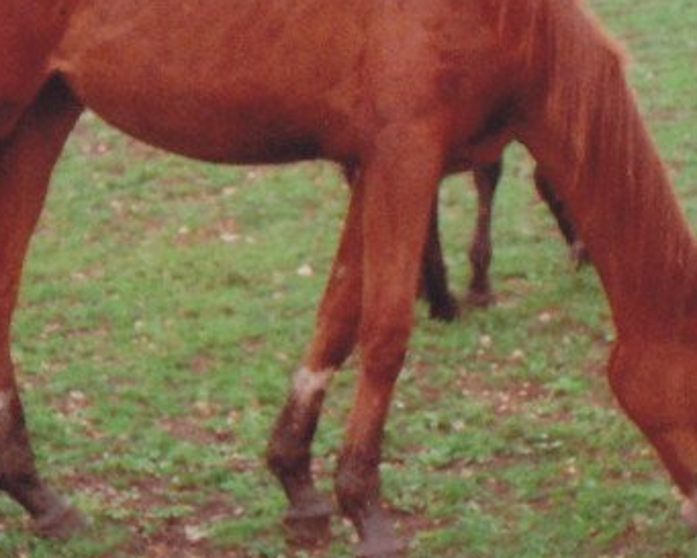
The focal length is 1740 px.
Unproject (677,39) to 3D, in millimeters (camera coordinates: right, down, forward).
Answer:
(2619, -1905, 13883)

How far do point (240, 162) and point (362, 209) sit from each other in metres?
0.47

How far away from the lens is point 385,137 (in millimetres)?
5025

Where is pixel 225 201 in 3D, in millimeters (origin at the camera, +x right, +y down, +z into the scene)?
(-722, -457, 10214)

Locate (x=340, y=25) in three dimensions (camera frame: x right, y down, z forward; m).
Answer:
(-0.02, -0.75, 5.11)

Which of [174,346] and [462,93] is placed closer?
[462,93]

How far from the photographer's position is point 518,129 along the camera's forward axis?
211 inches

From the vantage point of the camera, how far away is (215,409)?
22.4 ft

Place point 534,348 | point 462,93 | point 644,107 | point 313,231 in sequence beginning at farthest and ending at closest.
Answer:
point 644,107 > point 313,231 > point 534,348 > point 462,93

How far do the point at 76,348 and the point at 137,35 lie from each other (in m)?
2.68

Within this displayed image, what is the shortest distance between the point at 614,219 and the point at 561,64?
50 cm

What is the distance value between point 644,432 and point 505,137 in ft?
3.25

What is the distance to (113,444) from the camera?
255 inches

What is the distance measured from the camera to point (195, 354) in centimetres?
754

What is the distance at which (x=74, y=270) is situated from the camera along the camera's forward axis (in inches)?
351

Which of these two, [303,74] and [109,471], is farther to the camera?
[109,471]

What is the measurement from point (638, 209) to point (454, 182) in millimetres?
5093

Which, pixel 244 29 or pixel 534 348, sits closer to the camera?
pixel 244 29

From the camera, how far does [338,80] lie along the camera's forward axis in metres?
5.10

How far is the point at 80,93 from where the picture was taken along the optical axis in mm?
5355

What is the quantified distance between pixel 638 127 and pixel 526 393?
76.5 inches

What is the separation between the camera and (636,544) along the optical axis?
5.35 m

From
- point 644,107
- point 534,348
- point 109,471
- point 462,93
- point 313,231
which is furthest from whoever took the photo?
point 644,107
